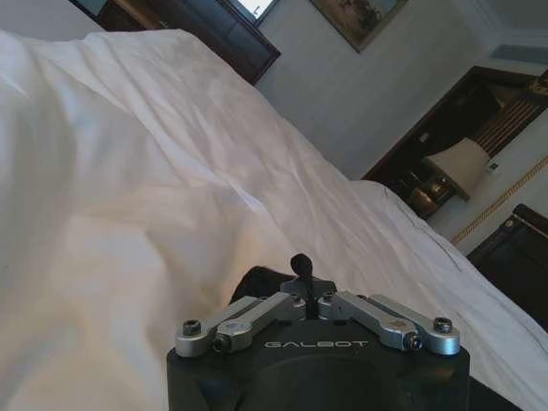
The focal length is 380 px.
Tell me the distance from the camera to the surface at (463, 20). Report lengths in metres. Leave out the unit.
3.44
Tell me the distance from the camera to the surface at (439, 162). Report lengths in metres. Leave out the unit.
2.56
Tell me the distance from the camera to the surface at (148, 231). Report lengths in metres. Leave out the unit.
0.25
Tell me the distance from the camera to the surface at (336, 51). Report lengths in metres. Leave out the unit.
3.43
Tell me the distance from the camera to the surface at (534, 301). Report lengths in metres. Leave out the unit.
1.92
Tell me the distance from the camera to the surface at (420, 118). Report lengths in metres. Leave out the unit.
3.79
